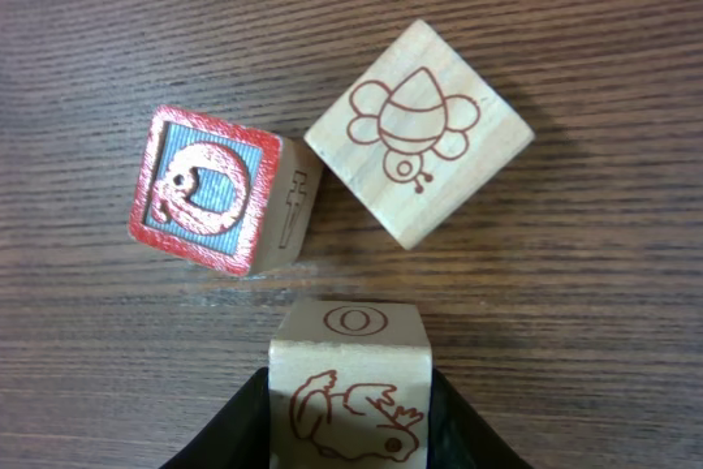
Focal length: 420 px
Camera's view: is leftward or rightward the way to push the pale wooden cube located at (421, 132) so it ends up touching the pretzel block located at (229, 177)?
Leftward.
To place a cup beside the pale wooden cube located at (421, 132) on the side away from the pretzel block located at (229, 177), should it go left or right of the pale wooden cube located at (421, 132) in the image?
Right.
